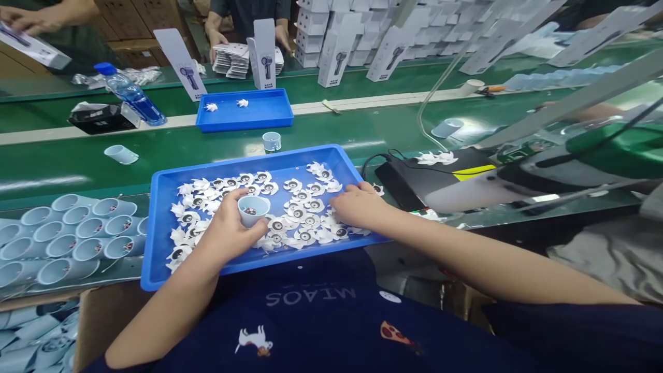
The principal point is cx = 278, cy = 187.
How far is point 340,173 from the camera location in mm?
412

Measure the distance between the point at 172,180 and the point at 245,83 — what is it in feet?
3.19

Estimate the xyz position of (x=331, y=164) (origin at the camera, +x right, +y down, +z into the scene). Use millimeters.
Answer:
(141, -81, 431)

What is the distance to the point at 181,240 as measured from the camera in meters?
0.34

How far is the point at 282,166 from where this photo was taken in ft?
1.46

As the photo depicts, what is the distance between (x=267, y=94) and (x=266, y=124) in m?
0.22

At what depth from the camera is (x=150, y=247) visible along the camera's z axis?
0.29 m

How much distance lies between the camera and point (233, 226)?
218 mm

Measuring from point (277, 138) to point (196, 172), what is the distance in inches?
10.13

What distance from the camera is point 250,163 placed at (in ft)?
1.39

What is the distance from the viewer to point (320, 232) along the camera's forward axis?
0.35 m

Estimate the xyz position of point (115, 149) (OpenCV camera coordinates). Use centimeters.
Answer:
(-46.1, -14.4, 46.3)

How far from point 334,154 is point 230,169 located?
0.27 meters

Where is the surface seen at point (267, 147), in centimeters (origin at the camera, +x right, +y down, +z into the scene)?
(-3.1, -16.2, 49.4)

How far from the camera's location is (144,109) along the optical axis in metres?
0.52

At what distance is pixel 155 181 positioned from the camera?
35.7cm
